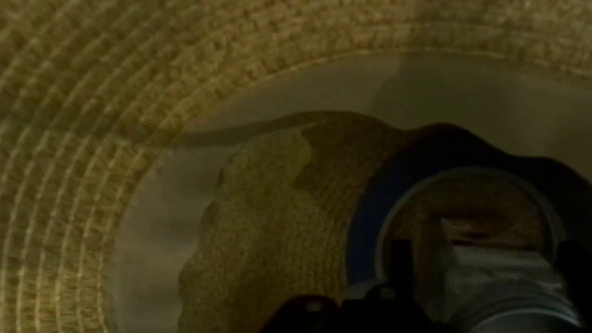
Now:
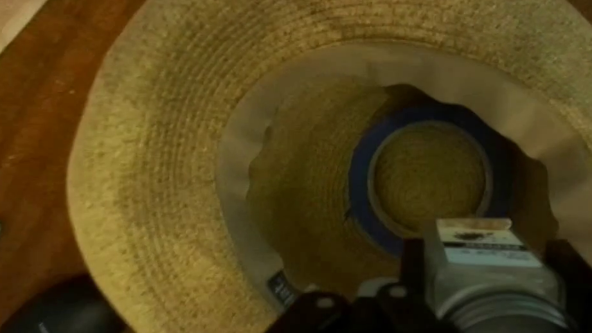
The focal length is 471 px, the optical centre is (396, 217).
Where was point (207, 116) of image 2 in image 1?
[74, 216]
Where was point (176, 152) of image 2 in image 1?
[8, 298]
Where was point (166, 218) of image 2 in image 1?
out of view
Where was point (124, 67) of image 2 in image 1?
out of view
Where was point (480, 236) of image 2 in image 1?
moved
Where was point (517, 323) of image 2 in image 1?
moved
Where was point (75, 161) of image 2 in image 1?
out of view
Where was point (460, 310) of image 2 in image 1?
moved
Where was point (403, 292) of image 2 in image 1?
on the gripper
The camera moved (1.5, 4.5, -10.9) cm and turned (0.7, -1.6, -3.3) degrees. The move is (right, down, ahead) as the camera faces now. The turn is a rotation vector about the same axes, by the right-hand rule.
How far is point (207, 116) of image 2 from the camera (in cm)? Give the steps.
Same point in image 1: (74, 216)
Lens distortion: small
Corrected for the turn = (74, 216) rotated by (-0.7, 1.6, 3.3) degrees = (93, 204)
Disparity in x = 93 - 207 = -114 px
Pixels from centre = 93 - 396 = -303 px
Depth = (focal length * move right - pixels from centre * move ahead) / disparity = (471 * 1.5 - (-303) * (-10.9)) / (-114) = (706.5 - 3302.7) / (-114) = -2596.2 / (-114) = 22.8 cm
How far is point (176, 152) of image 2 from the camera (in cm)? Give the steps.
Same point in image 1: (8, 298)
Lens distortion: small
Corrected for the turn = (8, 298) rotated by (-0.7, 1.6, 3.3) degrees = (25, 280)
Disparity in x = 25 - 176 = -151 px
Pixels from centre = 25 - 396 = -371 px
Depth = (focal length * move right - pixels from centre * move ahead) / disparity = (471 * 1.5 - (-371) * (-10.9)) / (-151) = (706.5 - 4043.9) / (-151) = -3337.4 / (-151) = 22.1 cm
